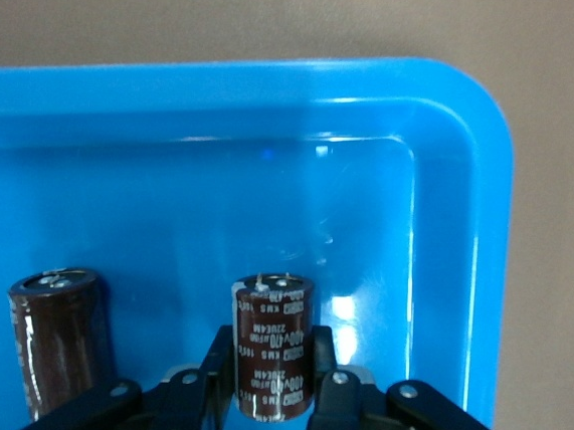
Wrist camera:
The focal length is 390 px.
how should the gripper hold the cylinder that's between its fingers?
Grip it gently around its sides and keep it upright, without squeezing hard enough to dent it or touching the terminals on top.
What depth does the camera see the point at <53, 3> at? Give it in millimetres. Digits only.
147
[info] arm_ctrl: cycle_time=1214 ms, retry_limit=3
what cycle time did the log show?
The log showed a cycle time of 1214 ms.
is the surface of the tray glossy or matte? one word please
glossy
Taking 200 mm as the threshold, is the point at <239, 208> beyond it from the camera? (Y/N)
N
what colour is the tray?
The tray is bright blue.
